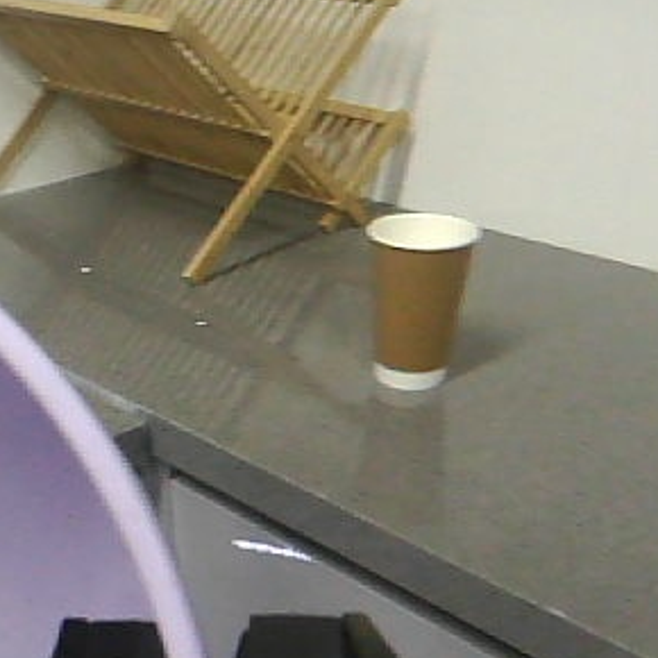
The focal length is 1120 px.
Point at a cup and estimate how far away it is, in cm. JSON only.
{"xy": [423, 248], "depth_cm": 88.7}
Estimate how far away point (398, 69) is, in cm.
137.5
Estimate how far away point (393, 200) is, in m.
1.439
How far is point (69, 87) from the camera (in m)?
1.437
